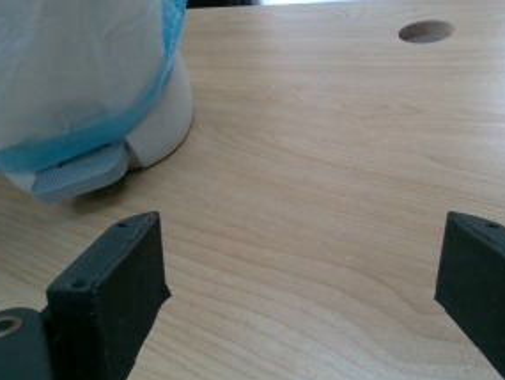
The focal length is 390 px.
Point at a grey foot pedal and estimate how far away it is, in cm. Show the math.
Location: (73, 178)
Edge pixels: (35, 194), (127, 156)
Apparent size = √((127 - 35)² + (194 - 156)²) = 100 px
Real size ≈ 6.7 cm
Depth = focal length · real size / apparent size = 390 · 6.7 / 100 = 26.1 cm
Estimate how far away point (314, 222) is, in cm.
23.0
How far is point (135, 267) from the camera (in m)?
0.08
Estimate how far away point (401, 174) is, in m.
0.24
